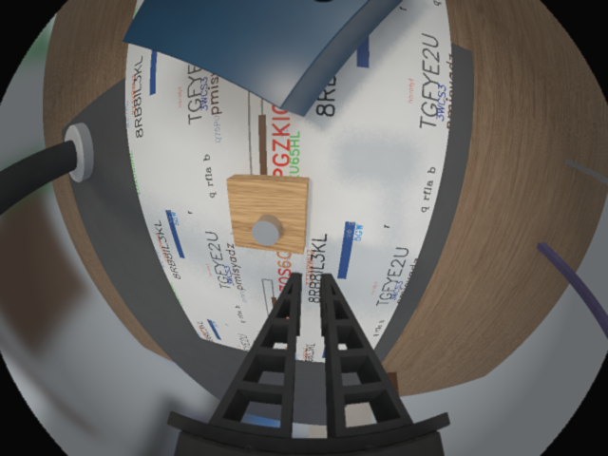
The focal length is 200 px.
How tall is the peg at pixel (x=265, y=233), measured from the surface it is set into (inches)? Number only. 0.4
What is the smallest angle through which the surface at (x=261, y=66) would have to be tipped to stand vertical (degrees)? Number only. 90
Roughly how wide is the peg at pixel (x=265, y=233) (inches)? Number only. 0.8
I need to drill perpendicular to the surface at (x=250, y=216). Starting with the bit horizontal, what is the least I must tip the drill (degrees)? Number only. 90
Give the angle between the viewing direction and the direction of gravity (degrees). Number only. 29
